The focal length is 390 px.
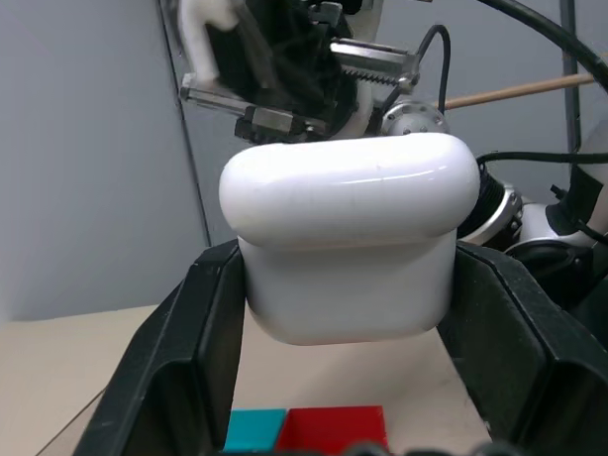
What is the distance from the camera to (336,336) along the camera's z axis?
3.53 inches

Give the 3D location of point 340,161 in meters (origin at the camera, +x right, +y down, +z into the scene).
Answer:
(0.007, -0.012, 0.071)

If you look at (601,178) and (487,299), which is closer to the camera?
(487,299)

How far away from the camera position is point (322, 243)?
0.247ft

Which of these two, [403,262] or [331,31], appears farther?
[331,31]

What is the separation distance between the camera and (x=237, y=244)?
93mm

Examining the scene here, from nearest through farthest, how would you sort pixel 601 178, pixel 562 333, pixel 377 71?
1. pixel 562 333
2. pixel 377 71
3. pixel 601 178

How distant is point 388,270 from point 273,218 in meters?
0.03

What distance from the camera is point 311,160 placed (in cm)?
7.2

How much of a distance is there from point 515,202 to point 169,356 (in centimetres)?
30.2

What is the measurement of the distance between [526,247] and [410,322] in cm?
24.9

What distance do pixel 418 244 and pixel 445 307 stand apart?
0.057 ft

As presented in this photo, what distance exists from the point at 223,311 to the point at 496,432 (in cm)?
5.4

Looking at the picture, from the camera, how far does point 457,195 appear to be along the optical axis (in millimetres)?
71

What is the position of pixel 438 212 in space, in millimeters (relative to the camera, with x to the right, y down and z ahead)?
(25, -3, 71)

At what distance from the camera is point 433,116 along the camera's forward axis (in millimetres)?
262

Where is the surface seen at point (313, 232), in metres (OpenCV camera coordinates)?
(0.002, 0.001, 0.073)

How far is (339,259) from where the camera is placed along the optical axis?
3.29 inches

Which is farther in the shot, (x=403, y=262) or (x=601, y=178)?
(x=601, y=178)

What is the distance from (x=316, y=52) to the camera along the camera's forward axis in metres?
0.15

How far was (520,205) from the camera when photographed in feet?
0.99

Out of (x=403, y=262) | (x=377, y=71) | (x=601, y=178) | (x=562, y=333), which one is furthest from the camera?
(x=601, y=178)
